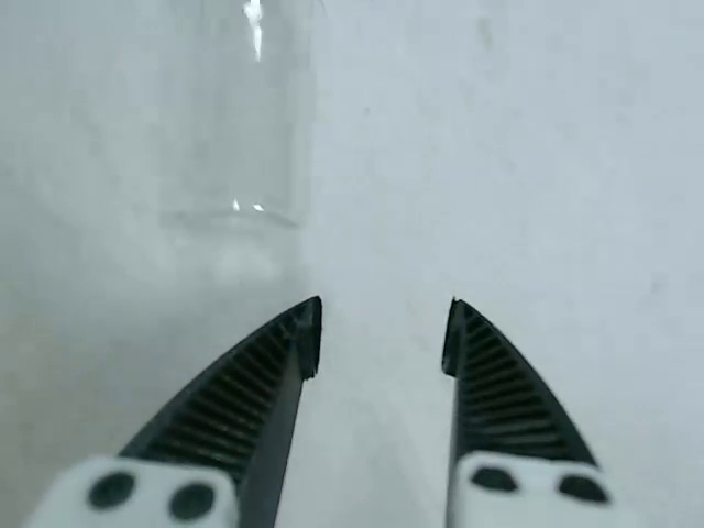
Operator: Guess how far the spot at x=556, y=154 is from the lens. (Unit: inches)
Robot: 8.4 inches
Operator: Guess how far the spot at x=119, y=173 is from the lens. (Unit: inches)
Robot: 8.1 inches
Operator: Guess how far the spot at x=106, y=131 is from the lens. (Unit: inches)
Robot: 8.2 inches
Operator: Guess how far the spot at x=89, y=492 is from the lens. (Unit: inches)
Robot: 2.8 inches
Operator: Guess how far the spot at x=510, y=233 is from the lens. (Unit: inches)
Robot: 8.2 inches
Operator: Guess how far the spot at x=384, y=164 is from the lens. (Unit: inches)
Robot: 8.3 inches
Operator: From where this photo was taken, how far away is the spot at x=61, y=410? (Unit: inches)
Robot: 7.6 inches
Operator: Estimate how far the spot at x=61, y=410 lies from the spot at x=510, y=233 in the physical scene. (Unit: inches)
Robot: 7.6 inches
